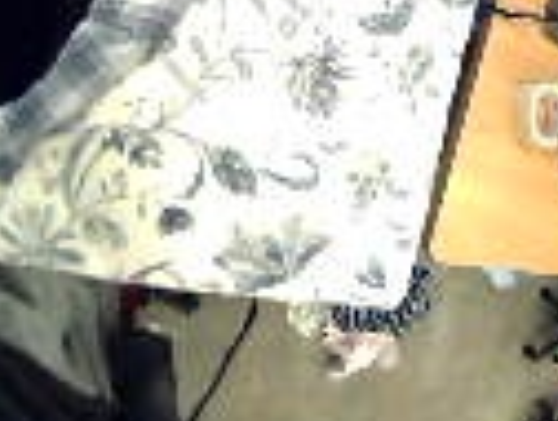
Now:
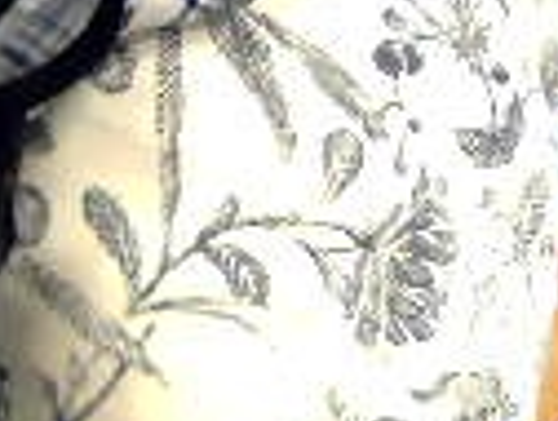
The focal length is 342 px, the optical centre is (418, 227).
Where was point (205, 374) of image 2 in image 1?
[223, 104]
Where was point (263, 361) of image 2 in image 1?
[246, 103]
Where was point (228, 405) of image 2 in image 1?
[229, 118]
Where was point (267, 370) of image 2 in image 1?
[247, 107]
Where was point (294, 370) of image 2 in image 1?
[258, 110]
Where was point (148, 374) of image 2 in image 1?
[202, 100]
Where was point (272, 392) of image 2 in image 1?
[248, 117]
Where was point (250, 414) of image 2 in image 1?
[237, 124]
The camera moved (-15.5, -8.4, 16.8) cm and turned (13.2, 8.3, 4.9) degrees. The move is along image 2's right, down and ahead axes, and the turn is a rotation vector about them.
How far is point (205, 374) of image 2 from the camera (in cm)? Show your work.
In image 1: (223, 104)
Lens distortion: too large to triangulate
Depth by eye ≈ 10.0 cm
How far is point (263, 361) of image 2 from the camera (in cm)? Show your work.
In image 1: (246, 103)
Lens distortion: too large to triangulate
Depth by eye ≈ 11.5 cm
